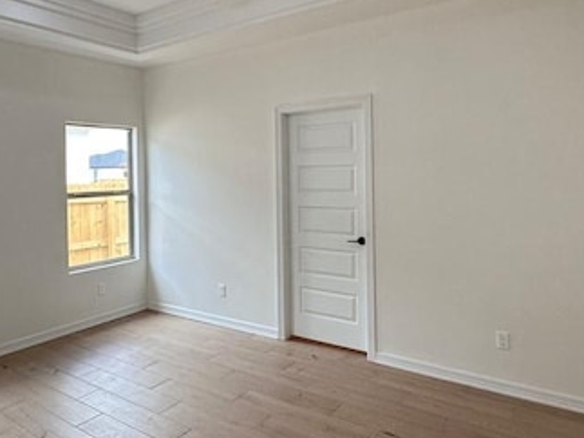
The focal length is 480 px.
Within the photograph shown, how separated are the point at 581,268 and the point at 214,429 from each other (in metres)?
2.47

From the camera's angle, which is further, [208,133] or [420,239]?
[208,133]

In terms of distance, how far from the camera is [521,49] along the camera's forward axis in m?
3.25

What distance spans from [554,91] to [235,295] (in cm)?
311

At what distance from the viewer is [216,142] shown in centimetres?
464

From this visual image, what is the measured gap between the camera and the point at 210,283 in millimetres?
4860

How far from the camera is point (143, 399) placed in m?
3.25

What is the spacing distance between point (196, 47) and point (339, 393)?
10.3 ft

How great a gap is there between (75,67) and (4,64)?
697 millimetres

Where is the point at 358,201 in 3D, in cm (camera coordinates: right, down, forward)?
(52, -17, 407)

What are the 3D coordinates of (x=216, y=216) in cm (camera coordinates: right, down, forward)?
(-79, -5, 474)

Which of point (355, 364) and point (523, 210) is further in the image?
point (355, 364)

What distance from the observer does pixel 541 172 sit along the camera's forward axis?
3286 mm

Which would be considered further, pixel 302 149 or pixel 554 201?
pixel 302 149

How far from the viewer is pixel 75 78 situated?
432cm

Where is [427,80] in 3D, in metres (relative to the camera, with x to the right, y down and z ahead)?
(0.97, -1.04, 3.58)

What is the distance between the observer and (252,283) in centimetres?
460

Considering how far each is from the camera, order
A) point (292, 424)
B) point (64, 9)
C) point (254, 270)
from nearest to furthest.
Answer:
point (292, 424), point (64, 9), point (254, 270)

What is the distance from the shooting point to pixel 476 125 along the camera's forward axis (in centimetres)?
344

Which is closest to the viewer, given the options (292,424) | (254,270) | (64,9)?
(292,424)

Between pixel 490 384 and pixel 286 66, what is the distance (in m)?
2.91

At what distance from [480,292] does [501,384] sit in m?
0.62

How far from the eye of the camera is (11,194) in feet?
12.8
